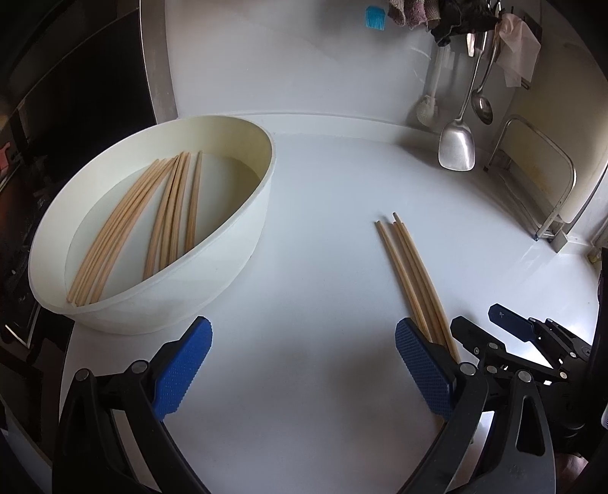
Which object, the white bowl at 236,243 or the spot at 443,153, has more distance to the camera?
The spot at 443,153 lies farther out.
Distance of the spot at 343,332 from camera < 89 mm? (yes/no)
No
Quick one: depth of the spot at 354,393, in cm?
About 14.5 cm.
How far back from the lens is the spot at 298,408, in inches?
It's 5.4 in away.
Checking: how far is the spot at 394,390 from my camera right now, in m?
I'd say 0.145 m.
